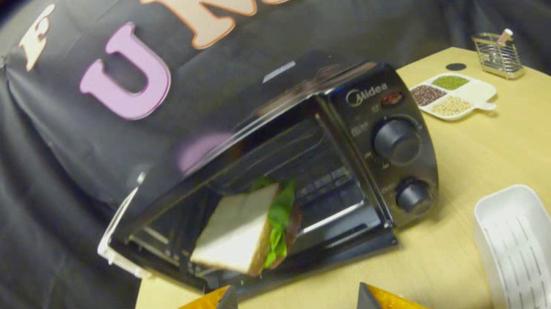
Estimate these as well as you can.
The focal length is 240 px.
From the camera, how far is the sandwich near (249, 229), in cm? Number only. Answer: 20.8
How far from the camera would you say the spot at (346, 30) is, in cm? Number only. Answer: 54.8
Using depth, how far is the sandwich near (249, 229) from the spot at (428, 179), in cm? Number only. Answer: 17.1
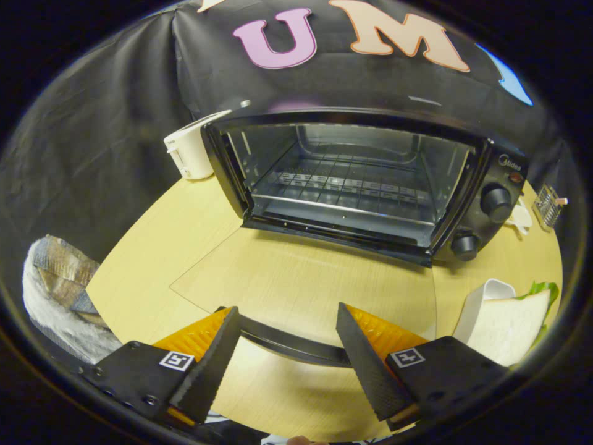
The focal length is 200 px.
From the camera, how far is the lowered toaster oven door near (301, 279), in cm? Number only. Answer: 24.4
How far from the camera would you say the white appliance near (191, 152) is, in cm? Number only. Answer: 43.8
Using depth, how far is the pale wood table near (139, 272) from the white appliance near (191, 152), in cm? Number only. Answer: 34.8
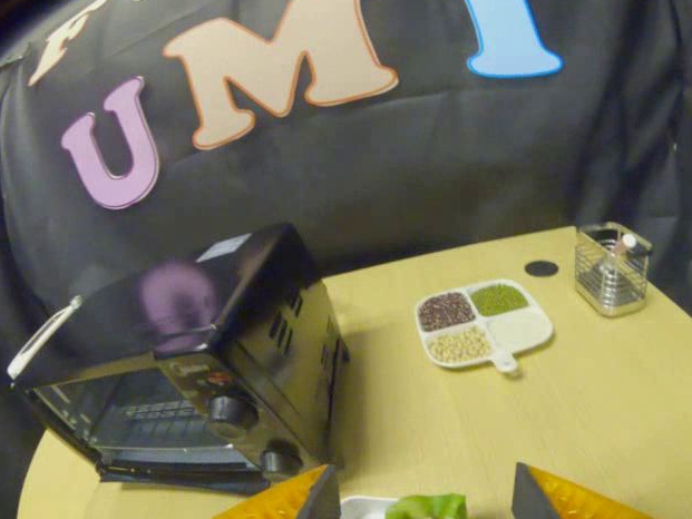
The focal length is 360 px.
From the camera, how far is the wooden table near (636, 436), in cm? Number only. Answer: 20.9
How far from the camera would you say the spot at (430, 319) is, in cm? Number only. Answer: 45.2
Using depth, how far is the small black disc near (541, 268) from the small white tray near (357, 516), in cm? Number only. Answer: 48.7
